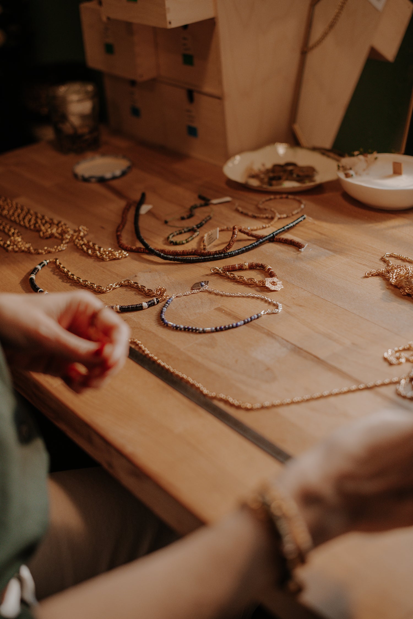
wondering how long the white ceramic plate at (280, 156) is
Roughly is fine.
5 inches.
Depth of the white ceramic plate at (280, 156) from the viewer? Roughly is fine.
31 inches.
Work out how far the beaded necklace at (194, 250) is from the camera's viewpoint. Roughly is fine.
25 inches.
